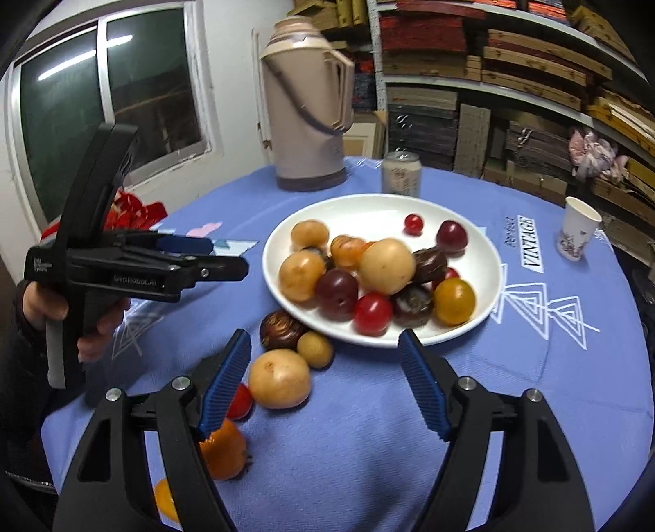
| the surface at <154, 143> depth value | 1044 millimeters. |
| depth reading for the round table at <409, 430> | 141 millimeters. |
| distance between the round table at <409, 430> and the surface at <339, 292> | 119 millimeters. |
| distant one of the surface at <187, 92>, the beige thermos jug at <307, 107> | The surface at <187, 92>. |
| depth reading for the surface at <321, 156> | 455 millimeters. |
| 3D distance between the beige thermos jug at <307, 107> and the surface at <325, 118> | 44 millimeters. |
| the surface at <371, 176> depth (from camera) | 517 millimeters. |
| the surface at <208, 309> range from camera | 251 millimeters. |
